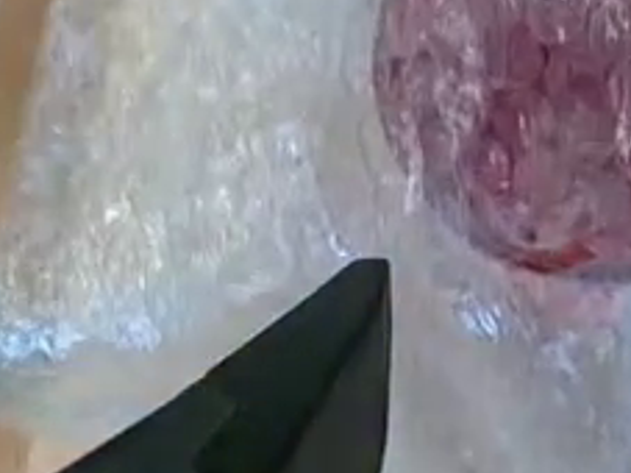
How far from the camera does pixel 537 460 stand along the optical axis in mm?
231

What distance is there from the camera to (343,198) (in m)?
0.266

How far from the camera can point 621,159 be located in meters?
0.158

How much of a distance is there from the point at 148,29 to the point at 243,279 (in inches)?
3.70

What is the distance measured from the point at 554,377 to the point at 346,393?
16.8 cm

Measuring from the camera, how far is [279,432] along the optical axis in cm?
6.6

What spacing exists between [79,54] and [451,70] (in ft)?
0.578

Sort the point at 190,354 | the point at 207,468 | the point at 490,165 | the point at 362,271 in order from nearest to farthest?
the point at 207,468 < the point at 362,271 < the point at 490,165 < the point at 190,354

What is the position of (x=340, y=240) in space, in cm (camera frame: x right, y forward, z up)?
(0.8, 26.2, -0.1)

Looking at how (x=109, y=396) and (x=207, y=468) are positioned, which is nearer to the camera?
(x=207, y=468)

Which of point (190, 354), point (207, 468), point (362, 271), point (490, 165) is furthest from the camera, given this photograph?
point (190, 354)

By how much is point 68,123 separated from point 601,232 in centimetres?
19.4

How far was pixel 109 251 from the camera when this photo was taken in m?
0.282

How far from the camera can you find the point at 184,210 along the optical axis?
10.98 inches

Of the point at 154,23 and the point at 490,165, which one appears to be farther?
the point at 154,23

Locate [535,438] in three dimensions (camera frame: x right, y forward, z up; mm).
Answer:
(57, 232, -52)

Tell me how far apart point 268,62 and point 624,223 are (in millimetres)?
155

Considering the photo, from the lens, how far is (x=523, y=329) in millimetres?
236

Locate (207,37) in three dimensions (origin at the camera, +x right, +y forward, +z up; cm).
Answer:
(-3.4, 29.5, 6.4)

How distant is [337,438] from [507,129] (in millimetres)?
101

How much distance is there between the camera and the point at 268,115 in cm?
28.0

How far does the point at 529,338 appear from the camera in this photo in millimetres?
236
